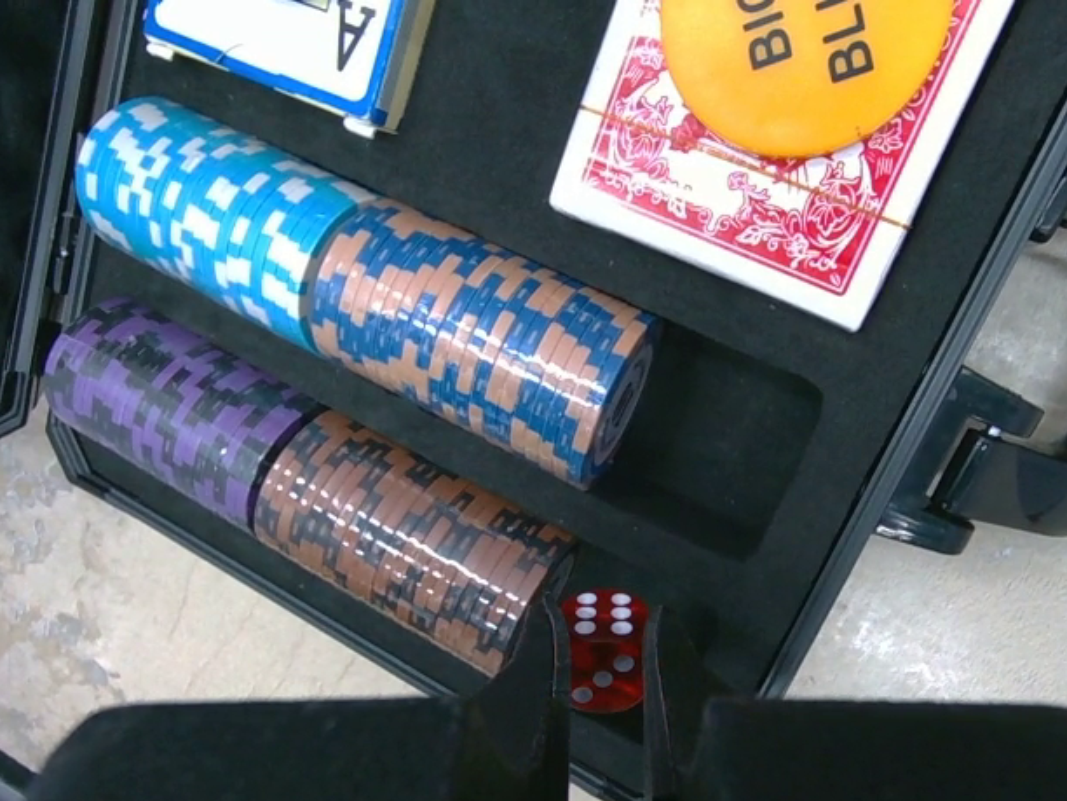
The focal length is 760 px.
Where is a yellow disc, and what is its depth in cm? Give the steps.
Location: (797, 70)
Edge pixels: (673, 78), (926, 78)
Apparent span = 926 − 673 = 253 px
Actual span ≈ 4.3 cm
Distance = focal length × actual span / apparent span = 760 × 4.3 / 253 = 12.9 cm
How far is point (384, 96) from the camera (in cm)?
15.5
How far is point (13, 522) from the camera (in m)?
0.299
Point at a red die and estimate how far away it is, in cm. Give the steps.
Location: (602, 611)
Edge pixels: (604, 590), (604, 712)
Apparent span = 712 − 590 = 122 px
Actual span ≈ 2.2 cm
Distance = focal length × actual span / apparent span = 760 × 2.2 / 122 = 13.7 cm
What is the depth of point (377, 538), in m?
0.164
